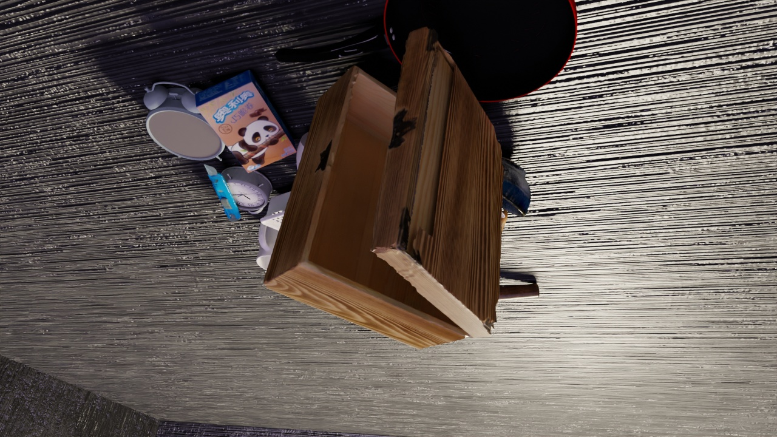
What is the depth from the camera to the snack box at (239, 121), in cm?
82.5
